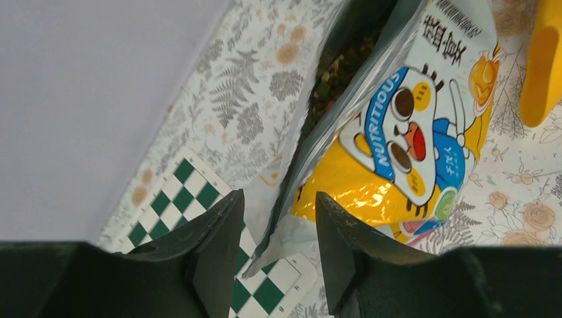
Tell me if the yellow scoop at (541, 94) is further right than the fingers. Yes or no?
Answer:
yes
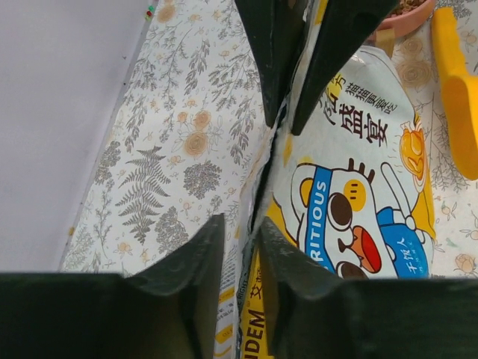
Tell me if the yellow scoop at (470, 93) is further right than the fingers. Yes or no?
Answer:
yes
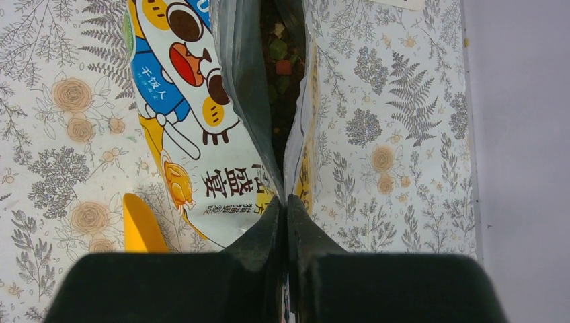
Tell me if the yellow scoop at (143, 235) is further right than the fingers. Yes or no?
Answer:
no
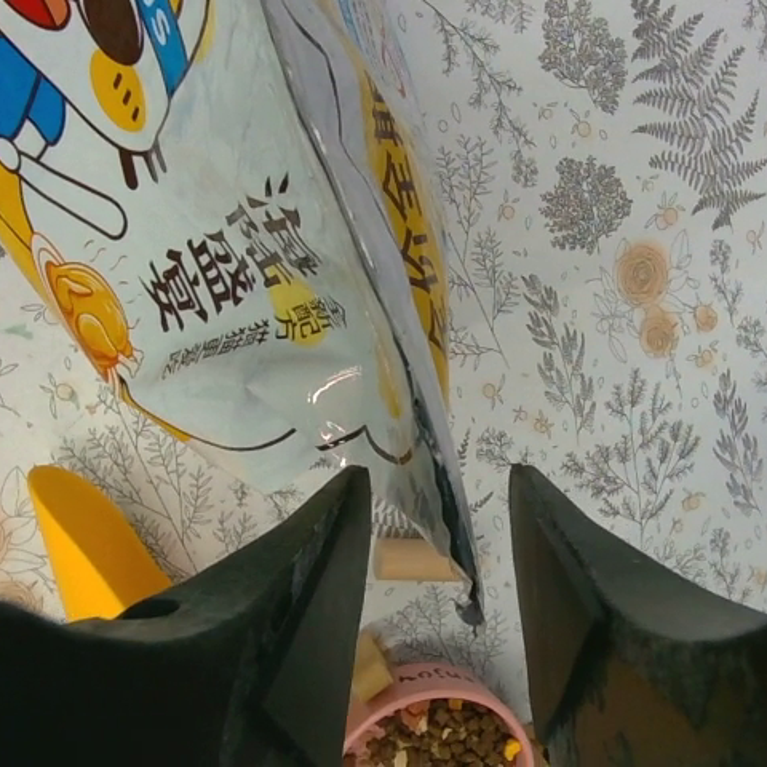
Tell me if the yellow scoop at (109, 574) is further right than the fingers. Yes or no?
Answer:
no
